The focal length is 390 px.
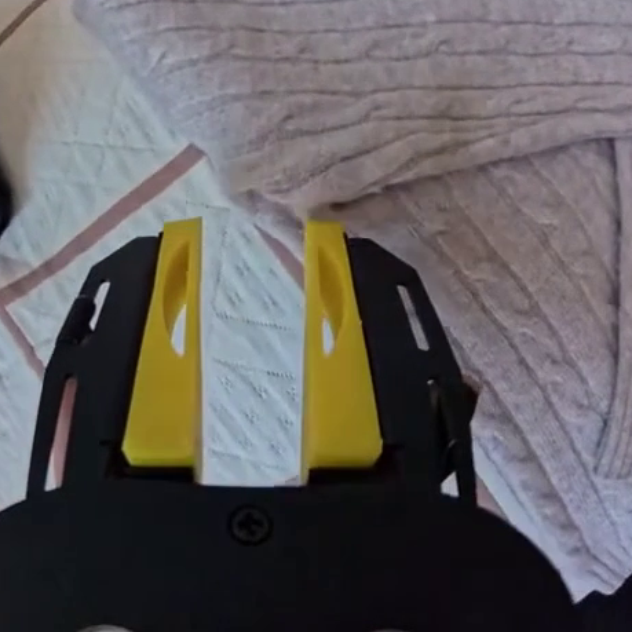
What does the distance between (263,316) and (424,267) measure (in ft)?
0.258

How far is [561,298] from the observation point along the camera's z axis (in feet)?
0.598

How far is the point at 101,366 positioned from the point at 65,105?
0.192 m

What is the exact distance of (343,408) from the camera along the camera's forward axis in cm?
7.7

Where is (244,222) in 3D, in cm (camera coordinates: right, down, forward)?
(-3.4, -4.5, 18.0)

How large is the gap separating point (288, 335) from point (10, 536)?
0.151 meters

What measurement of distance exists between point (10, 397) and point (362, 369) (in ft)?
0.786

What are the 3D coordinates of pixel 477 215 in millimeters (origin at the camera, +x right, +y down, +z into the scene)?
(78, -44, 175)

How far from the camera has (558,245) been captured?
0.585 feet

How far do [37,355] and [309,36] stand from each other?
9.36 inches

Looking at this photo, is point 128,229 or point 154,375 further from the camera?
point 128,229

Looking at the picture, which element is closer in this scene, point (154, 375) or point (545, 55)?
point (154, 375)

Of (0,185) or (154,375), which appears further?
(0,185)

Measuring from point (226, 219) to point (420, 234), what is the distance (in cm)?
9.3

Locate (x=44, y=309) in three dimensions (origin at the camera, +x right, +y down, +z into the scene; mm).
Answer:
(-155, 3, 188)

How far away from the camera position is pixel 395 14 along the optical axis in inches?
5.90

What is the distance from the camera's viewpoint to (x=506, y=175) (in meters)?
0.172

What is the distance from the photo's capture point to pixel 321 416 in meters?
0.075

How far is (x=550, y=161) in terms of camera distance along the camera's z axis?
170mm

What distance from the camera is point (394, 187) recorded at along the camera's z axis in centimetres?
17.3

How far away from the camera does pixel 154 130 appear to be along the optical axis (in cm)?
17.2
